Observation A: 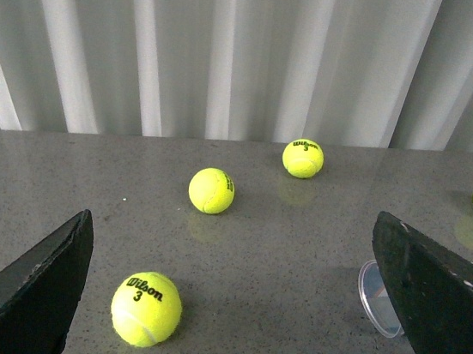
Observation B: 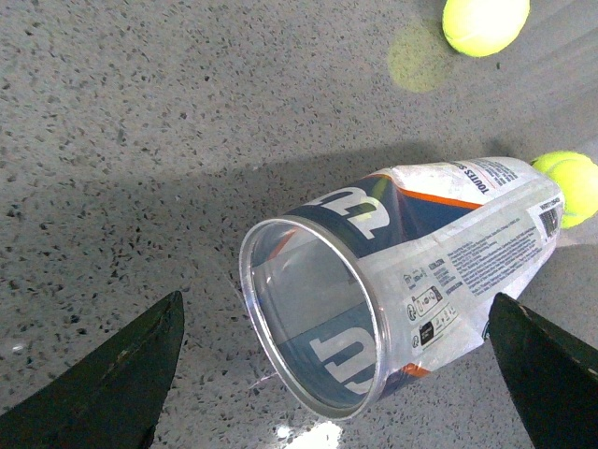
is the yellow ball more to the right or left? right
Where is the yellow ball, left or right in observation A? left
